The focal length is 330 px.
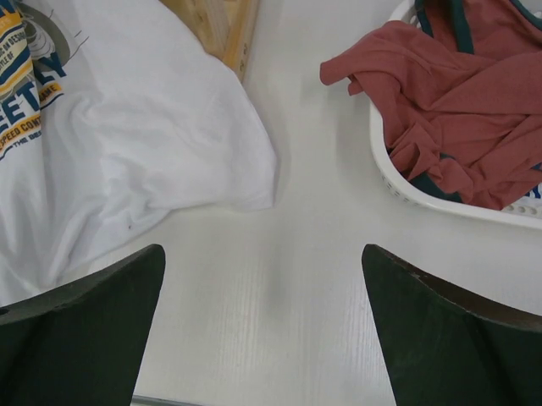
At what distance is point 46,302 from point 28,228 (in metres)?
0.322

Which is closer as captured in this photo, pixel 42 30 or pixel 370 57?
pixel 370 57

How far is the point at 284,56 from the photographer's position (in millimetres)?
427

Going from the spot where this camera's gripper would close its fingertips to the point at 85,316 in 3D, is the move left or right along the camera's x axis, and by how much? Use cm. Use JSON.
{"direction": "left", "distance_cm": 4.4}

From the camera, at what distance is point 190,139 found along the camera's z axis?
1.165ft

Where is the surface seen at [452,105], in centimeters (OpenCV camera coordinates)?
(18.7, -10.4, 33.8)

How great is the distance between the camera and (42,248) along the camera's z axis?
354 millimetres

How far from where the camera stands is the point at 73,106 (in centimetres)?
35.9

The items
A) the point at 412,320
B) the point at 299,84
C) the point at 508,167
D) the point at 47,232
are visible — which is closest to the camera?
the point at 412,320

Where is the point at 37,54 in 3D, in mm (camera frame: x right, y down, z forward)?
(-250, -162, 351)

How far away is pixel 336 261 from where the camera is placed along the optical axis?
361 millimetres

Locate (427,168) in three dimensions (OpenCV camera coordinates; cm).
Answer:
(15.0, -3.6, 31.6)

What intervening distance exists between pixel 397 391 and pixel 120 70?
39.9 cm

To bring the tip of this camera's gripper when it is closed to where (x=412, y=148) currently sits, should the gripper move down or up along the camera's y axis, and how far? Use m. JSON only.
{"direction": "up", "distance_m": 0.074}

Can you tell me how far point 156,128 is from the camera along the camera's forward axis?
36.0cm

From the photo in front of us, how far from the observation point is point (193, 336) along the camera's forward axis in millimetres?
355

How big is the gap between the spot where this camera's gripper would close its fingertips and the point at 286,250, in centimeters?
22.2

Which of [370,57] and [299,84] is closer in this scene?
[370,57]

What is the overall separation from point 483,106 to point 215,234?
1.029 feet

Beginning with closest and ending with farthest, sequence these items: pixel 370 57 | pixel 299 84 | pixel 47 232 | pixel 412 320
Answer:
pixel 412 320 < pixel 370 57 < pixel 47 232 < pixel 299 84

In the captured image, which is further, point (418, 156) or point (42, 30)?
point (42, 30)

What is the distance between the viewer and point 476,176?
33.1cm

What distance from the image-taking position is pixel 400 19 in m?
0.328

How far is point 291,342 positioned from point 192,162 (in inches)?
8.68

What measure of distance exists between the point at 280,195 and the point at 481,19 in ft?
0.895

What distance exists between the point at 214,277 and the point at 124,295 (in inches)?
10.51

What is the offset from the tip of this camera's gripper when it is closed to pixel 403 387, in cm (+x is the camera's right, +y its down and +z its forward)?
(4.7, 3.9, -4.3)
